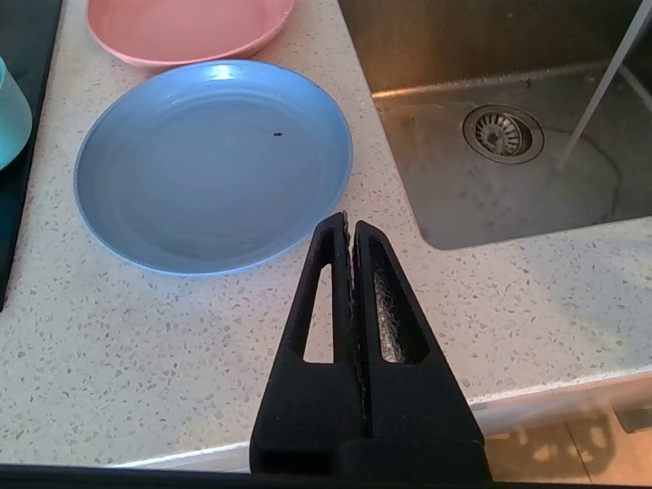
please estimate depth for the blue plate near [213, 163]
34.3 cm or so.

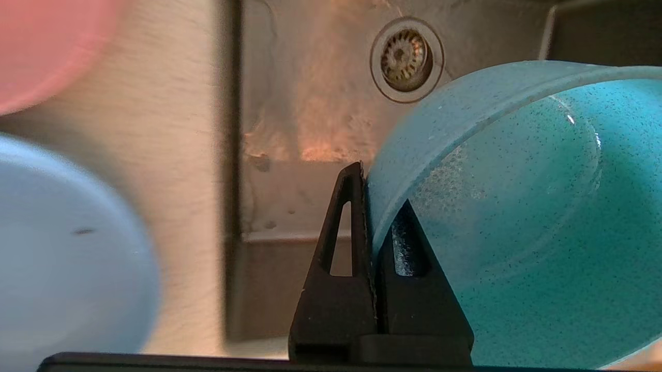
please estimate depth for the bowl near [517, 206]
15.5 cm or so.

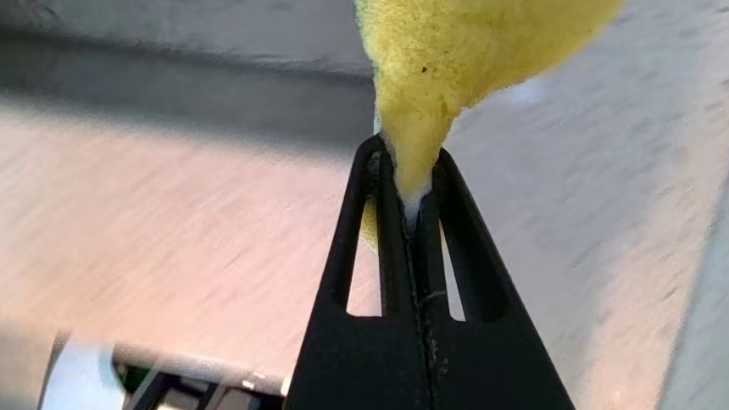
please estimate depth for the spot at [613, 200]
20.0 cm or so.

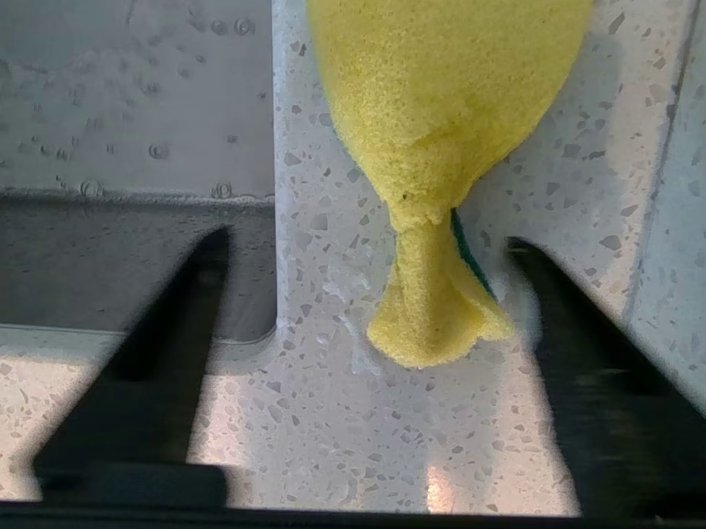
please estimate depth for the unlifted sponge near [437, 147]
11.0 cm or so.

